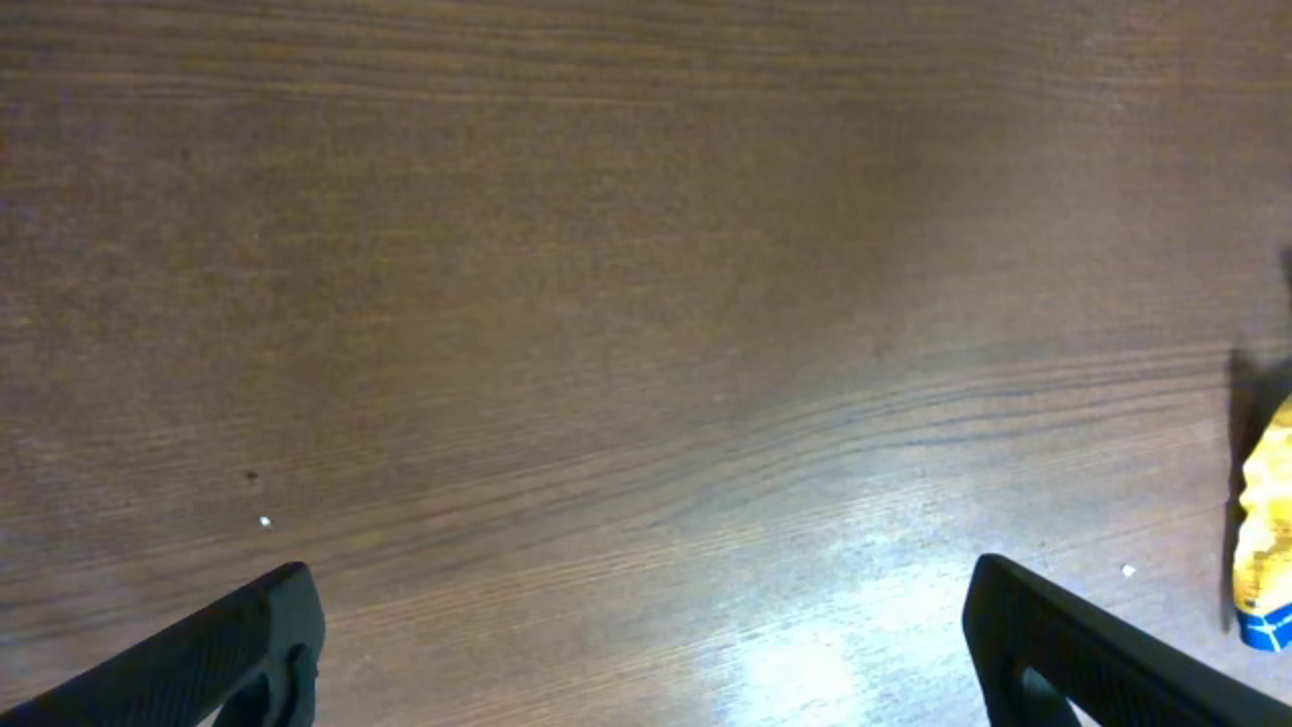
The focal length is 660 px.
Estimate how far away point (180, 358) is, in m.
0.212
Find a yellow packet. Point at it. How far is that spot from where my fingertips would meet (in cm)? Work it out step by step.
Where the fingertips would meet: at (640, 597), depth: about 9.5 cm
Yellow packet: at (1262, 554), depth: about 40.0 cm
Forward = object depth - fingertip depth = 40.0 - 9.5 = 30.5 cm
Right of the fingertips: about 38.0 cm
Down from the fingertips: about 8.3 cm
Total distance = sqrt(forward^2 + right^2 + down^2) = sqrt(30.5^2 + 38.0^2 + 8.3^2) = 49.4 cm
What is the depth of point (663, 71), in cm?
26.1
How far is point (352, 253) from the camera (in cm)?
22.8
